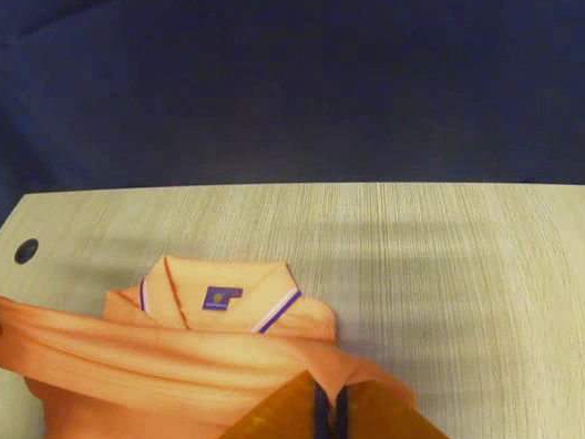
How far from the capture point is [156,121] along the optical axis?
1.276 ft

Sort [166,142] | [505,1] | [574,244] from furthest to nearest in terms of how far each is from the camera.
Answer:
[166,142] > [574,244] > [505,1]

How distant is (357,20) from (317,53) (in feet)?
0.173

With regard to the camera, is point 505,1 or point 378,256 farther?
point 378,256

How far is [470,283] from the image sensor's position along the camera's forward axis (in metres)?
0.314

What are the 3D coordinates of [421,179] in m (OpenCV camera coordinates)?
(0.162, -0.058, 0.426)

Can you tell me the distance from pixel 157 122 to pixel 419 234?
1.105 feet

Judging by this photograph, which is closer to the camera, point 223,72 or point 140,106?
point 223,72

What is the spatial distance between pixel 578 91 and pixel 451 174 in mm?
201

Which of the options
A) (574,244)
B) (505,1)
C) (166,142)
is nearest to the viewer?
(505,1)

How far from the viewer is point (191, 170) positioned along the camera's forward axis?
461 millimetres

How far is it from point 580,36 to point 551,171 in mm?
223

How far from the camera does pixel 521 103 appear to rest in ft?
0.957

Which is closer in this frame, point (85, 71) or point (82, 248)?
point (85, 71)

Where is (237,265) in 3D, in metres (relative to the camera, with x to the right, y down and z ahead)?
(-0.058, 0.054, 0.367)

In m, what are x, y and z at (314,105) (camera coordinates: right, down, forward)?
(0.020, -0.132, 0.348)

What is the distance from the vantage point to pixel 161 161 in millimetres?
452

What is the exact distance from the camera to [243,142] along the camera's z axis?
0.408 metres

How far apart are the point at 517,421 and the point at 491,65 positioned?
35.7 centimetres

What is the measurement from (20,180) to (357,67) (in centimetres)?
62.6

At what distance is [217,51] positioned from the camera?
0.981 ft

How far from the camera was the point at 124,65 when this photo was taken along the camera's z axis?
32.0 centimetres

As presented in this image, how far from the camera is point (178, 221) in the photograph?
447mm
